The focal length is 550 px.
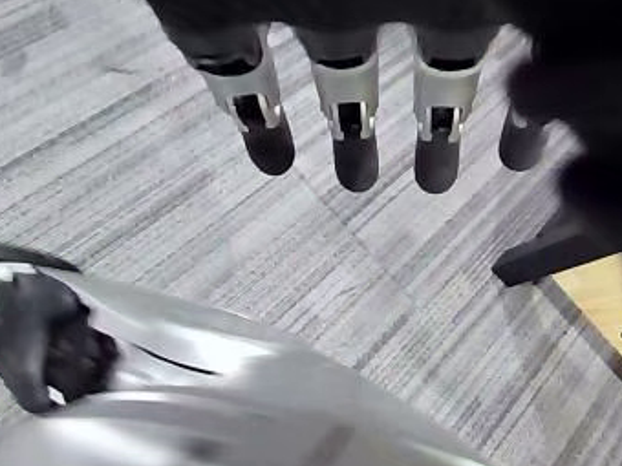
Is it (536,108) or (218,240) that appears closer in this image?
(536,108)

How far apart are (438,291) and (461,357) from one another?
0.096 meters

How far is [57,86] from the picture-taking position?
0.735 metres

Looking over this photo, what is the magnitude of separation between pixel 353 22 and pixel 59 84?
74.0 centimetres

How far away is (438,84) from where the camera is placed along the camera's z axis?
12.8 centimetres

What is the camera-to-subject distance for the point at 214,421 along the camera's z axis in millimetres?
194

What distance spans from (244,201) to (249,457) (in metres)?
0.578

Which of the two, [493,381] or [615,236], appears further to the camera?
[493,381]

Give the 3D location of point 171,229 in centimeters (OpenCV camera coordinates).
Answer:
(-16.9, -0.3, 70.2)

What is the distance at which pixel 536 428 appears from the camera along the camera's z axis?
71.9cm

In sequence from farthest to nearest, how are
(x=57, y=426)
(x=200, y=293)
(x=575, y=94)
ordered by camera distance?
(x=200, y=293) > (x=57, y=426) > (x=575, y=94)

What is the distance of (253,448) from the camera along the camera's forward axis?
0.587ft

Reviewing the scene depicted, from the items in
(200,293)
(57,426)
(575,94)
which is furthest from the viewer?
(200,293)

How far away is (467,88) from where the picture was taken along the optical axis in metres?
0.131

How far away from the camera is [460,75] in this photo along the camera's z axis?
12.2cm

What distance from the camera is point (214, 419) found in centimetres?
19.7

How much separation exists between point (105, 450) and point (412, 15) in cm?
16.8

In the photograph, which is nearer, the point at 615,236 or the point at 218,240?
the point at 615,236

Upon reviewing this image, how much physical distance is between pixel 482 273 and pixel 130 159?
496 millimetres

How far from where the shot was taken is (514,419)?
0.716 meters

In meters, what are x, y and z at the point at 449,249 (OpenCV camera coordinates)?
(0.200, 0.024, 0.781)

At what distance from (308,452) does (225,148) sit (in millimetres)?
615

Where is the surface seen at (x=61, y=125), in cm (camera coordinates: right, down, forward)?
(-29.9, -12.8, 71.9)
